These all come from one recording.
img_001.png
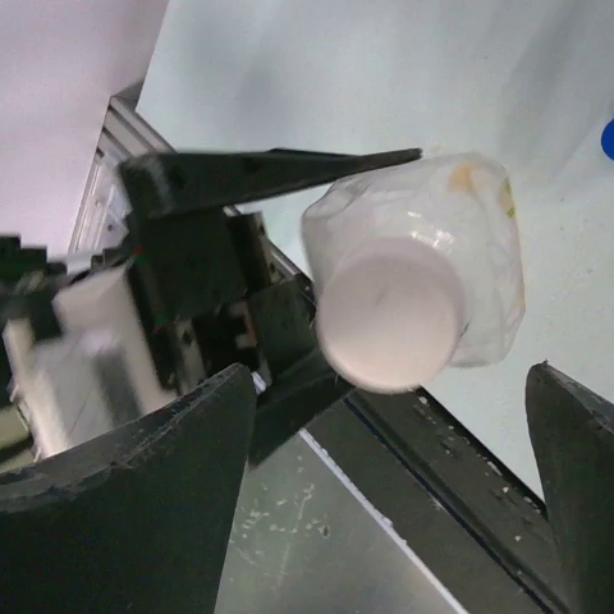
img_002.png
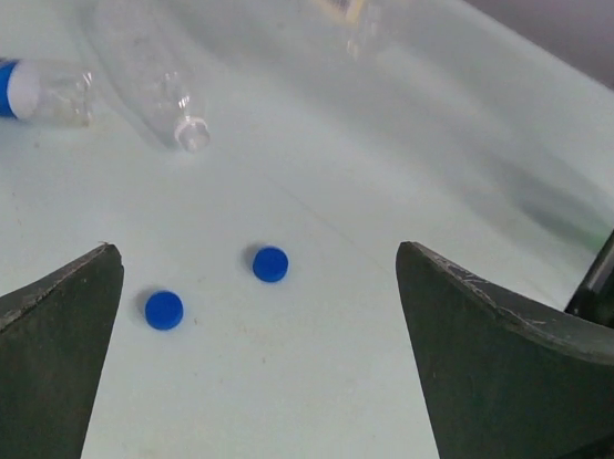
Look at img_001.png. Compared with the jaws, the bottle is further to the right in the image.
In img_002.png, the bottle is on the left.
